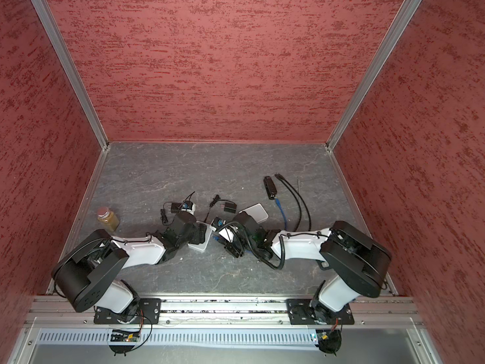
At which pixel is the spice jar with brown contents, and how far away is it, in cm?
(109, 218), 86.6 cm
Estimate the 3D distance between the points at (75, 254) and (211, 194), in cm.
65.5
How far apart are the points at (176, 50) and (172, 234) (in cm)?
66.6
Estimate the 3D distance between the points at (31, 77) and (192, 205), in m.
0.67
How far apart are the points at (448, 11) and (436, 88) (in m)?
0.21
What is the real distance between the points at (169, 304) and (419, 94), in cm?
105.3
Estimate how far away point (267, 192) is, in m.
1.04
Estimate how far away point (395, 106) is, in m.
0.86
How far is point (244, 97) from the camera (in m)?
1.06
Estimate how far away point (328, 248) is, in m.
0.48
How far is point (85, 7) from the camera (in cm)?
79.2
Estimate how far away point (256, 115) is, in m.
1.14
